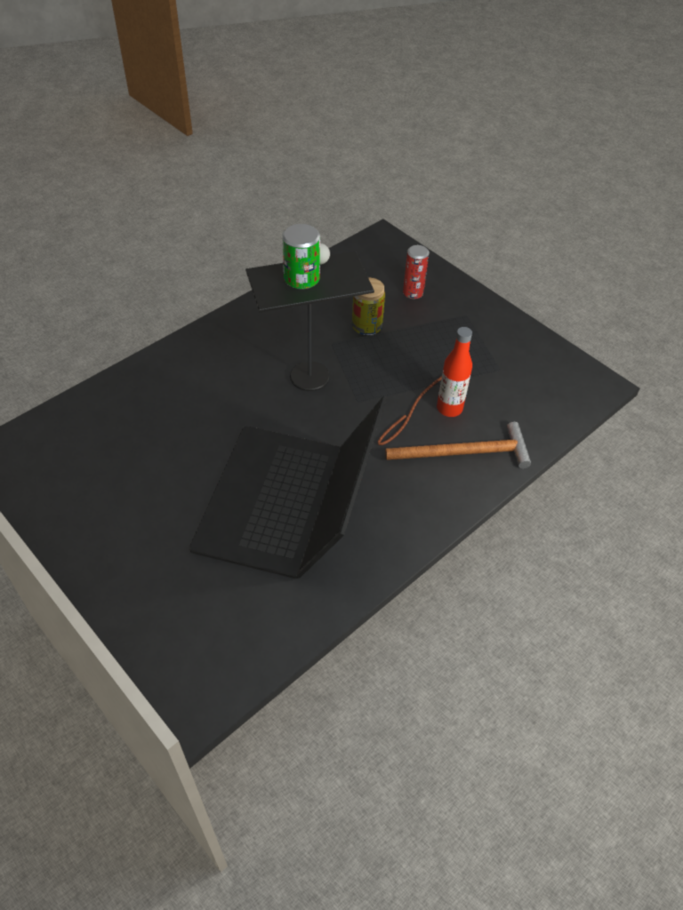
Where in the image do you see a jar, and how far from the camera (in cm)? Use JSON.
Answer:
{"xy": [369, 310], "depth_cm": 189.4}

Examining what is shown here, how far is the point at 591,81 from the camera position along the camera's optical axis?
4.30 meters

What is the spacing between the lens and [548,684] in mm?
2187

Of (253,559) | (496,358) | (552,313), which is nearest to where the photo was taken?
(253,559)

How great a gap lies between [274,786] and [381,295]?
1240mm

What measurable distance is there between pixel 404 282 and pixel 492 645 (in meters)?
1.04

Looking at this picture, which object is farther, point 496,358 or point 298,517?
point 496,358

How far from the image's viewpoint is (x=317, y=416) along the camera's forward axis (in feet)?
5.89

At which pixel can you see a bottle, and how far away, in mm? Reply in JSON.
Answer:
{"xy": [455, 376], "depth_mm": 1705}

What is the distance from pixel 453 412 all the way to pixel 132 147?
2.71 m

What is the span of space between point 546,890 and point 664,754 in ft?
1.57

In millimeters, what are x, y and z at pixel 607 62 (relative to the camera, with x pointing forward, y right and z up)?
(4434, 1476, 2175)

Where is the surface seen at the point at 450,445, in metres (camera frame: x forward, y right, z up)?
(1.721, 0.234, 0.020)

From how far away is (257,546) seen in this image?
1.57 m

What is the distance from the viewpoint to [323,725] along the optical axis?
82.71 inches

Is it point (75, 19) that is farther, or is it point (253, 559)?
point (75, 19)

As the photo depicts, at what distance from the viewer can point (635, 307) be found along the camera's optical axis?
3164 millimetres

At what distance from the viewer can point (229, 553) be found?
1.56 meters

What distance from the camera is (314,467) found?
5.545ft
